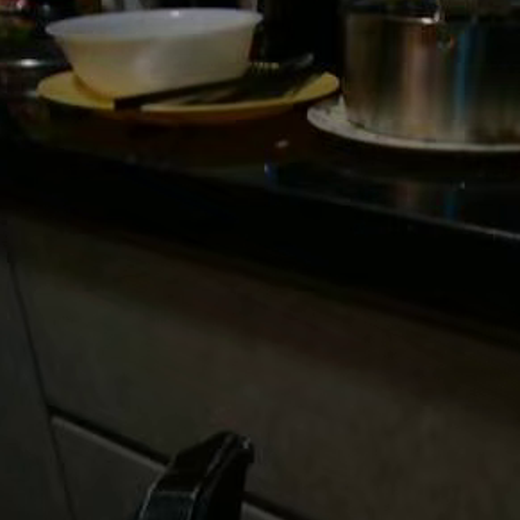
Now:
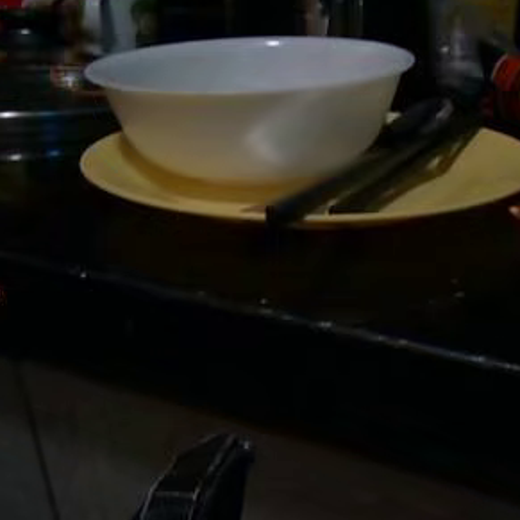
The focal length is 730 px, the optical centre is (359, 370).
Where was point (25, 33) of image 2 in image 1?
[46, 8]
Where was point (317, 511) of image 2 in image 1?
[159, 297]
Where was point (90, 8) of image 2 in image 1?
out of view
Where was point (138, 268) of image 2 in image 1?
[54, 139]
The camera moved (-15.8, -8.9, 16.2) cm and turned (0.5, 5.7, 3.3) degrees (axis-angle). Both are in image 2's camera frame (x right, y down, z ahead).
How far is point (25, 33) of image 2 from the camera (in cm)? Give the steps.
Match in image 1: (46, 8)
Lens distortion: small
Without the rotation = (46, 8) rotated by (-0.5, -5.7, -3.3) degrees = (-64, 19)
Parallax in x = -64 − 25 = -89 px
Pixels from centre = -64 − 359 = -423 px
Depth = (focal length × move right − pixels from centre × move ahead) / parallax = (730 × (-15.8) − (-423) × 16.2) / (-89) = (-11534 − (-6852.6)) / (-89) = -4681.4 / (-89) = 52.6 cm
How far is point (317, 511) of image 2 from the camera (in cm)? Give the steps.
Match in image 1: (159, 297)
Lens distortion: small
Without the rotation = (159, 297) rotated by (-0.5, -5.7, -3.3) degrees = (75, 315)
Parallax in x = 75 − 317 = -242 px
Pixels from centre = 75 − 359 = -284 px
Depth = (focal length × move right − pixels from centre × move ahead) / parallax = (730 × (-15.8) − (-284) × 16.2) / (-242) = (-11534 − (-4600.8)) / (-242) = -6933.2 / (-242) = 28.6 cm
